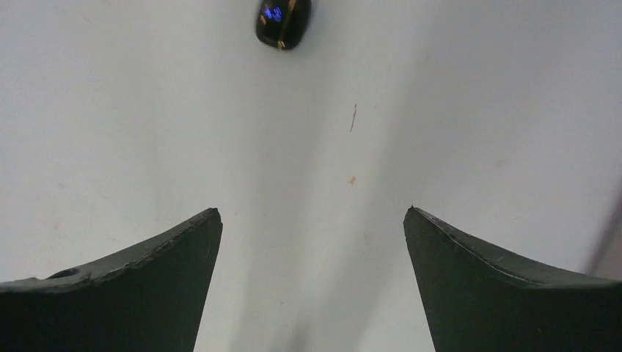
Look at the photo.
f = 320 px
Looking down the gripper's axis, the fingertips are behind the black case at pixel (283, 22) by 19.6 cm.
The sideways correction needed to align the end effector with the black case at pixel (283, 22) is 2.6 cm to the left.
